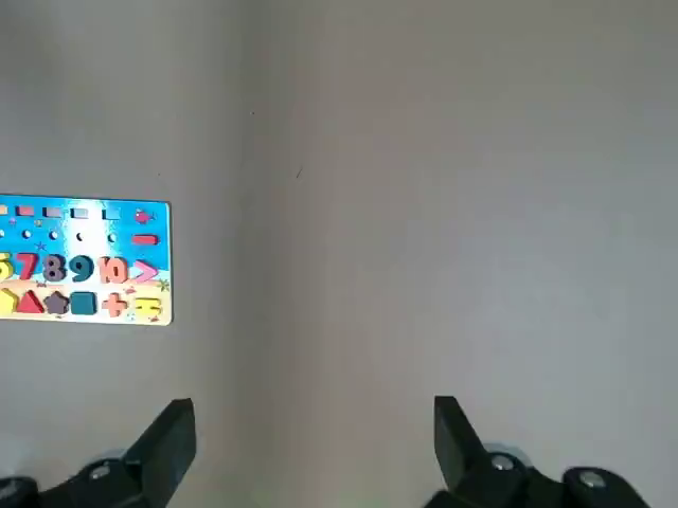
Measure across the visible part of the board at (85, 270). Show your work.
True size ≈ 17.9 cm
Edge pixels: (83, 322), (88, 199)
Size in the image = √((88 - 83)² + (322 - 199)²) = 123 px
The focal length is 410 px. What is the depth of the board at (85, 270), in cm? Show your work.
Distance = focal length × true size / size in the image = 410 × 17.9 / 123 = 59.7 cm
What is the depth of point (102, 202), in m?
0.569
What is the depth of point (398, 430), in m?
0.616
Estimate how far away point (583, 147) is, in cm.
55.1
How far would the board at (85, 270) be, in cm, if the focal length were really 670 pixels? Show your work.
Distance = focal length × true size / size in the image = 670 × 17.9 / 123 = 97.5 cm
